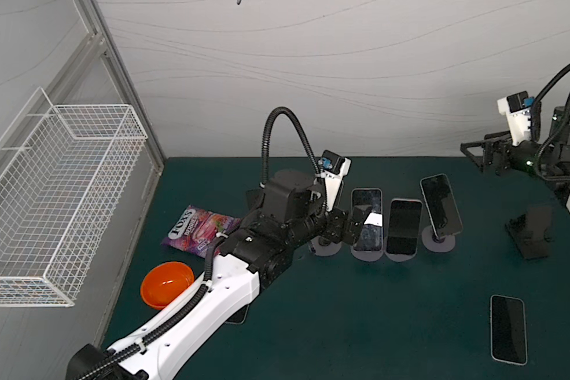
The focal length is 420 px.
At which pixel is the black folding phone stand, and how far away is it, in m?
(263, 197), 0.591 m
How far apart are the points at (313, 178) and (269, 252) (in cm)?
14.7
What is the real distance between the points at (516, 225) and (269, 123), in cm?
74.6
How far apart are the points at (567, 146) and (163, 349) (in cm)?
64.6
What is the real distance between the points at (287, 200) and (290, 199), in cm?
0.4
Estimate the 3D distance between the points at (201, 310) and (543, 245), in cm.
82.9
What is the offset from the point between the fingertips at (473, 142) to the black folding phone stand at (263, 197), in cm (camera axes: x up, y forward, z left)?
-11.5, -27.9, 37.8
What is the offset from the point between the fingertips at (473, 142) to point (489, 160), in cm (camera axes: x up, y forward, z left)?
-4.5, -8.5, -0.4
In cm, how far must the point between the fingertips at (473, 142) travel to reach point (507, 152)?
10.5
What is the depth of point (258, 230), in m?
0.61
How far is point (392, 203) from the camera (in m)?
0.93
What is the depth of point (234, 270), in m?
0.54
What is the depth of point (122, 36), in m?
0.97
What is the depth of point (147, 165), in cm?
124.4
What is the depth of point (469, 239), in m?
1.07
